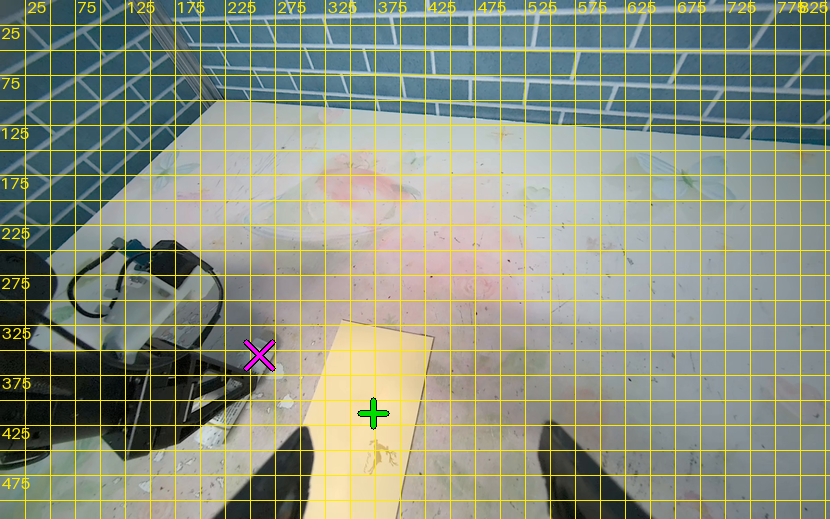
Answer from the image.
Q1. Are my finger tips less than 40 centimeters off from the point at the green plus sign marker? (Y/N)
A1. Y

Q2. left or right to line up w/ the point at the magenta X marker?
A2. left

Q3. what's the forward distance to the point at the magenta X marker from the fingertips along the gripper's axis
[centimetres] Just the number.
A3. 19.7

